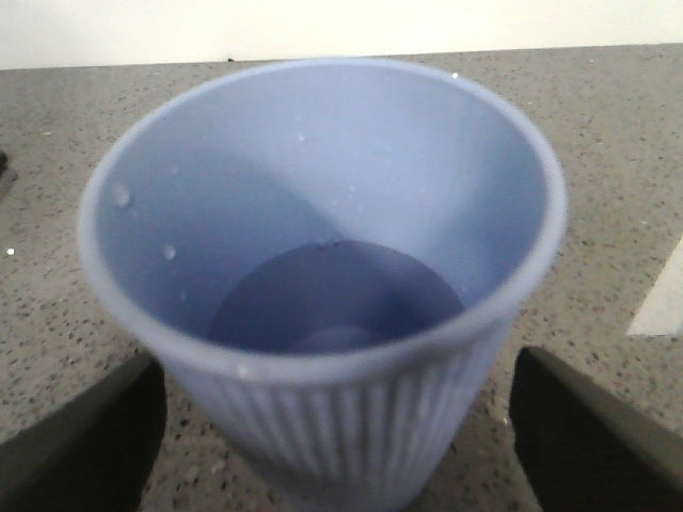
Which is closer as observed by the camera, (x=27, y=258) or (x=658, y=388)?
(x=658, y=388)

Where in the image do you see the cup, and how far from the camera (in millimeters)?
[321, 289], 157 millimeters

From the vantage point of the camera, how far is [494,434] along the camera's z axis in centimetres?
16.6

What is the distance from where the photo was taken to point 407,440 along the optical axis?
0.091 m

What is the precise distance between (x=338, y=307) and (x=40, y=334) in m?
0.123

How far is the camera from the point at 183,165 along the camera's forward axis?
0.112 m

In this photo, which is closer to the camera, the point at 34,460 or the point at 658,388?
the point at 34,460

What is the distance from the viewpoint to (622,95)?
302 millimetres

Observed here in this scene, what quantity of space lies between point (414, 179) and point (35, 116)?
27.8 centimetres

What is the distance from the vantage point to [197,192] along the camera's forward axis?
0.117 meters

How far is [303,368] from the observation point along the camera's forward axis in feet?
0.215

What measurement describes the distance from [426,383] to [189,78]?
31.3cm

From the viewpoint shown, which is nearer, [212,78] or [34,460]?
[34,460]

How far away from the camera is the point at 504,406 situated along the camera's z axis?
0.568ft

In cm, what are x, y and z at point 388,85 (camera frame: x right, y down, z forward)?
(1.0, -3.8, 12.5)

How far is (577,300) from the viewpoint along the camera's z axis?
7.96 inches

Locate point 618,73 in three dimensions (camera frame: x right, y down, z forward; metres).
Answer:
(0.165, -0.104, 0.318)

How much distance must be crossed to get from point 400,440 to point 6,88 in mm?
366
